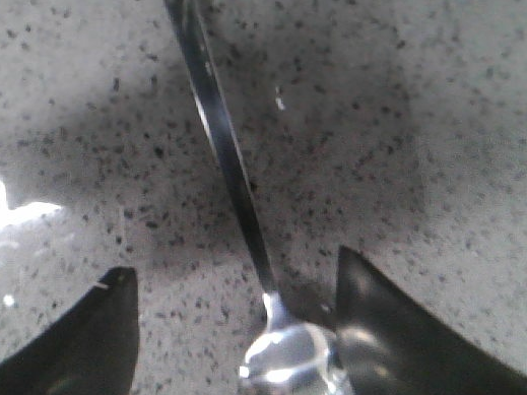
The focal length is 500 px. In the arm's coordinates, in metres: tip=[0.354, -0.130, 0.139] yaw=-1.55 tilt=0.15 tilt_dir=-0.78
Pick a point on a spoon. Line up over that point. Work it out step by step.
Spoon: at (291, 377)
Where the gripper would land: (231, 249)
Error right in the image ≈ 0.018 m
Error up in the image ≈ -0.045 m
Image right, in the arm's axes = (cos(yaw), sin(yaw)) = (cos(-1.55), sin(-1.55)) = (0.021, -1.000)
Image up, in the arm's axes = (-sin(yaw), cos(yaw)) = (1.000, 0.021)
Move = error right · image right + error up · image up = 0.018 · (0.021, -1.000) + (-0.045) · (1.000, 0.021) = (-0.045, -0.019) m
Target = tip + move = (0.354, -0.130) + (-0.045, -0.019) = (0.309, -0.149) m
Distance to move = √((-0.045)² + (-0.019)²) = 0.049 m
Lined up already (within 0.02 m)? 0.049 ≥ 0.02, so no
